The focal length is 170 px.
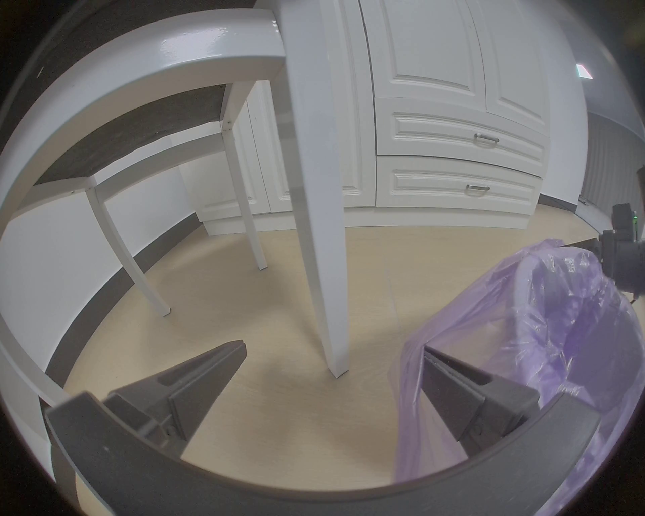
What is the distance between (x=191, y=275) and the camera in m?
0.527

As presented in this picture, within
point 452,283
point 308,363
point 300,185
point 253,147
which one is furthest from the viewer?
point 253,147

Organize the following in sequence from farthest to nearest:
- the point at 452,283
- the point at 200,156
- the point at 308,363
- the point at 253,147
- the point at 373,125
the point at 253,147 → the point at 373,125 → the point at 452,283 → the point at 200,156 → the point at 308,363

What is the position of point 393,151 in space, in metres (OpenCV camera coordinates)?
(0.228, -0.342, 0.475)

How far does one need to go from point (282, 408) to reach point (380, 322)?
23.5 cm

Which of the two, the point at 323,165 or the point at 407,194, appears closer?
the point at 323,165

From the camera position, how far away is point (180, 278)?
0.522 metres

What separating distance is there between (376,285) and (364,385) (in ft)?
0.765

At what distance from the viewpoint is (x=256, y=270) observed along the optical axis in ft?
1.690

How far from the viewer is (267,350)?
0.977ft

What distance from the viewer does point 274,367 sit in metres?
0.271

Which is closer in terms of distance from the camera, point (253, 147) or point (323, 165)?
point (323, 165)

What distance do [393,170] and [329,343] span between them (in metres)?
0.562

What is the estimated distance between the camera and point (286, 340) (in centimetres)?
31.3

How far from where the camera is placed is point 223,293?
441 mm

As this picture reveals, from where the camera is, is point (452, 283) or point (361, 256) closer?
point (452, 283)

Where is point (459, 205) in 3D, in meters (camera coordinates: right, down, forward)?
(0.522, -0.204, 0.541)

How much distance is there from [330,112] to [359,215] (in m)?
0.594

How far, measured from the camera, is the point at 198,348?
0.984 feet

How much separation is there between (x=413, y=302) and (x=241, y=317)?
391 millimetres

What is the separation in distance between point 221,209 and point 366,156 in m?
0.614

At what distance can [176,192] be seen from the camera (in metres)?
0.748

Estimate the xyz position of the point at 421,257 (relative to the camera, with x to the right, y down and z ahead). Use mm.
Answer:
(297, -6, 475)
